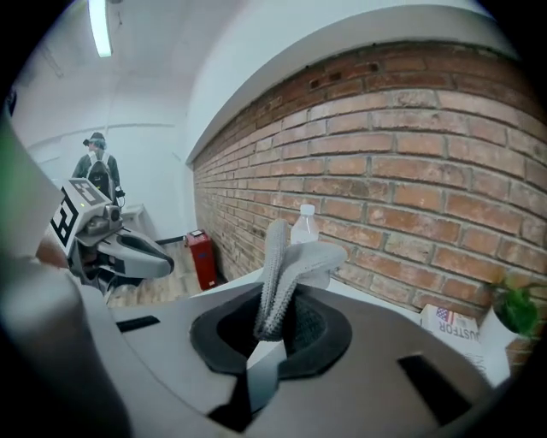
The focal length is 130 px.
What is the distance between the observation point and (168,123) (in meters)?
1.548

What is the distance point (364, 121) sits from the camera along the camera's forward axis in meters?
0.241

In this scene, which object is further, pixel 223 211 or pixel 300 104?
pixel 223 211

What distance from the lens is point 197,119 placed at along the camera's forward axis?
97.0cm

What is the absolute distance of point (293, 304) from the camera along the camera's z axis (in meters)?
0.074

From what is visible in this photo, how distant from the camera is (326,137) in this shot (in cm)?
32.7

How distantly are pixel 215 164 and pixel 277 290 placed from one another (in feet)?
3.925

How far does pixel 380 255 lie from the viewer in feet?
0.863

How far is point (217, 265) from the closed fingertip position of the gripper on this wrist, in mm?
1559

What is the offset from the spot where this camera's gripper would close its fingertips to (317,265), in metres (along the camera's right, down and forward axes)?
(0.041, -0.015, -0.009)

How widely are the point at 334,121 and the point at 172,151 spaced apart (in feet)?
8.419

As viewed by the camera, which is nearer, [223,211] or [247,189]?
[247,189]

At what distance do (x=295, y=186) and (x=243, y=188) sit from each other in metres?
0.369

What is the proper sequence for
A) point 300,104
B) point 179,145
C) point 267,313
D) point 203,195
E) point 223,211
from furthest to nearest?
point 179,145 > point 203,195 > point 223,211 > point 300,104 > point 267,313

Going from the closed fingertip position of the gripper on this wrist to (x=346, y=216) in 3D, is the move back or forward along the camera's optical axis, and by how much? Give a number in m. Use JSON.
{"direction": "forward", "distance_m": 0.217}

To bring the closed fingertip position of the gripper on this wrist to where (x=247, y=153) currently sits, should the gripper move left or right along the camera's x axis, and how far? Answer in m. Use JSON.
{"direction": "left", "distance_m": 0.140}

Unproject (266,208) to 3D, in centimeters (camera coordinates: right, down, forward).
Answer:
(-3.9, -4.6, 57.5)

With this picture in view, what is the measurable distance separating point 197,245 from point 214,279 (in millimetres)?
439

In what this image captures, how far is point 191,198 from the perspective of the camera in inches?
82.02

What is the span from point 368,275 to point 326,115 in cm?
47.0

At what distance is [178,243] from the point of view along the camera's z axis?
205.8 centimetres

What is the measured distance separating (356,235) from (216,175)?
43.19 inches

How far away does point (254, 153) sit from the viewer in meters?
0.593

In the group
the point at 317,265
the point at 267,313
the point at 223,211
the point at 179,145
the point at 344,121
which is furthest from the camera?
the point at 179,145

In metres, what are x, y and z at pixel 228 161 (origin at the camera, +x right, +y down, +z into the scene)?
(-0.319, -0.395, 0.819)

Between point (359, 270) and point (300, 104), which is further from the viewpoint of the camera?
point (300, 104)

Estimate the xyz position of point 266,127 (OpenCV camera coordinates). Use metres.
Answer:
(-0.039, -0.403, 0.506)
